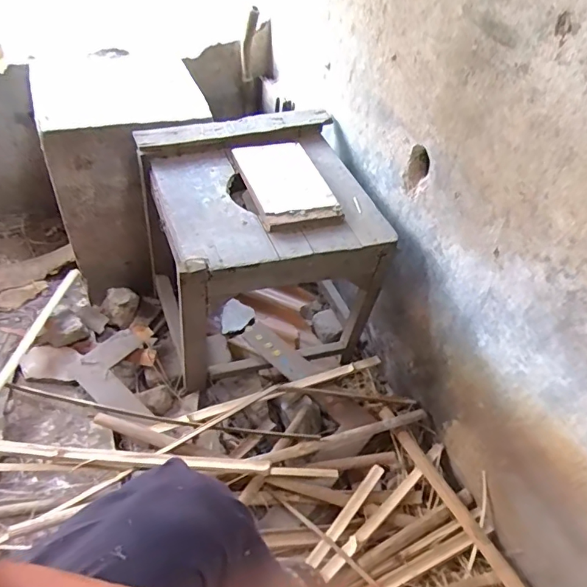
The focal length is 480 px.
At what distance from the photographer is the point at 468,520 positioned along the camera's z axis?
97.7 cm

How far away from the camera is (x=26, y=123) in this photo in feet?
4.07

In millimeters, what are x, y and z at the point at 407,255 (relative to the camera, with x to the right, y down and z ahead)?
(238, -79, 1010)

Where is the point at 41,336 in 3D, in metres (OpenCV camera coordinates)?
(-0.593, 0.101, 1.141)

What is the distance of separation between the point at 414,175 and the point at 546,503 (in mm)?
635

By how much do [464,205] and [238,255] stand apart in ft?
1.31

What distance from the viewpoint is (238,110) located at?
4.731 ft

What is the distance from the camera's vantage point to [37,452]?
93.1 centimetres

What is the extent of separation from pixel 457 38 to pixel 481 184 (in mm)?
234

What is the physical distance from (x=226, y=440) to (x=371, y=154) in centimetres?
70.5

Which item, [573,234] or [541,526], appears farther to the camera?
[541,526]

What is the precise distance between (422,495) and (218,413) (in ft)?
1.49

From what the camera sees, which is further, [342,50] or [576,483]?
[342,50]

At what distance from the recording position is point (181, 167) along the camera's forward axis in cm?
101.7

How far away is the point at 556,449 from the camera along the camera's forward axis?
0.77 meters

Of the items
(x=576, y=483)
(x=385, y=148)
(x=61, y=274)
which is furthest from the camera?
(x=61, y=274)

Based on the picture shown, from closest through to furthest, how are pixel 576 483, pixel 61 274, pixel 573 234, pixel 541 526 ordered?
pixel 573 234 → pixel 576 483 → pixel 541 526 → pixel 61 274

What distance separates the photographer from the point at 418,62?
867 millimetres

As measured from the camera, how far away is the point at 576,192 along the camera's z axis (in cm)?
63.9

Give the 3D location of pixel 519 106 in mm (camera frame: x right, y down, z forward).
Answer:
(321, -266, 691)

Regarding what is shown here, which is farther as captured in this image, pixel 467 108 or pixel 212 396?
pixel 212 396

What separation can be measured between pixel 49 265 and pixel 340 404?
34.29 inches

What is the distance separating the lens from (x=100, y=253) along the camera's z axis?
122.6 cm
